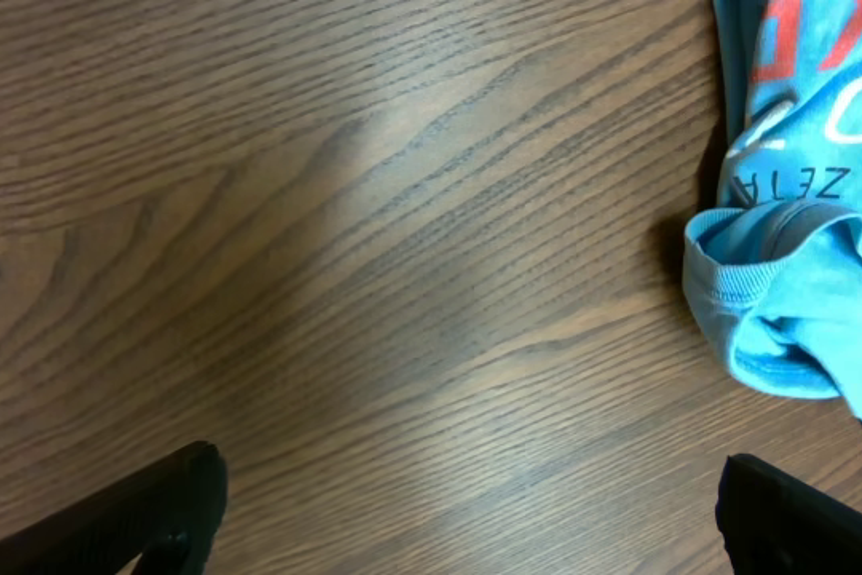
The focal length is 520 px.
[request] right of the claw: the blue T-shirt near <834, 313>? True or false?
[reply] True
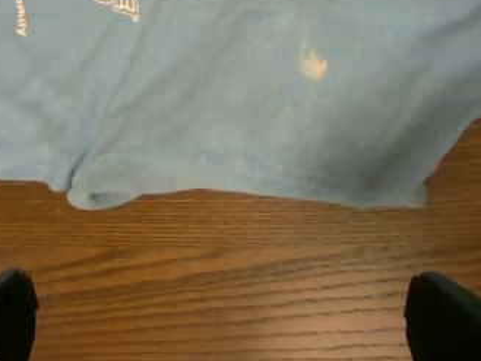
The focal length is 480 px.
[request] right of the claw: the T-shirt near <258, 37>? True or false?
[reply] True
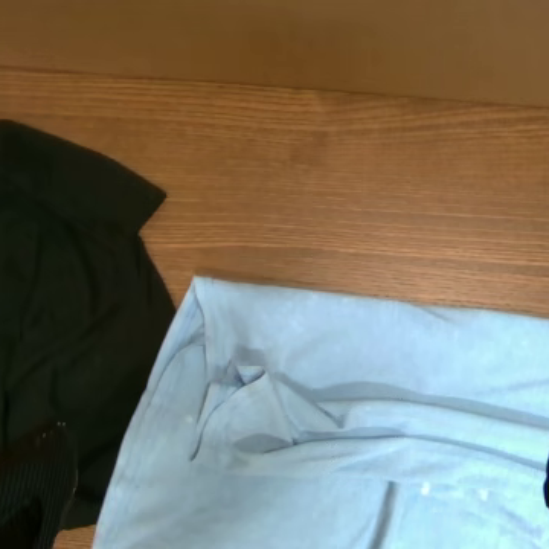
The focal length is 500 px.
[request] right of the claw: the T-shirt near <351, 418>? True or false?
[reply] True
